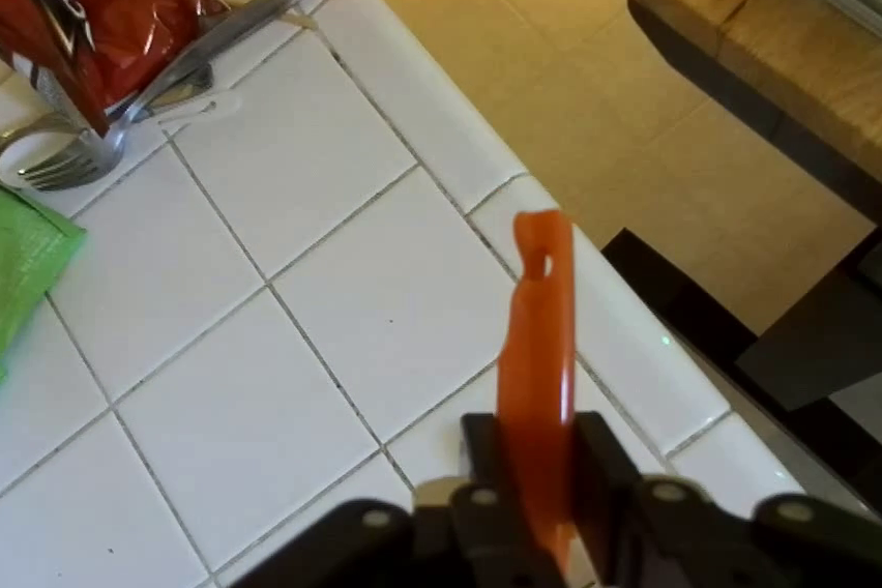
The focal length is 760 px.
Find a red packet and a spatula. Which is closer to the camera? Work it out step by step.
Red packet: at (145, 42), depth ~ 43.6 cm
Spatula: at (545, 337), depth ~ 15.9 cm
Comparison: 15.9 < 43.6
Closer to the camera: spatula
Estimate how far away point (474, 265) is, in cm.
39.4
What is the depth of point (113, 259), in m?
0.447
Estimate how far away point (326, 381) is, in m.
0.401
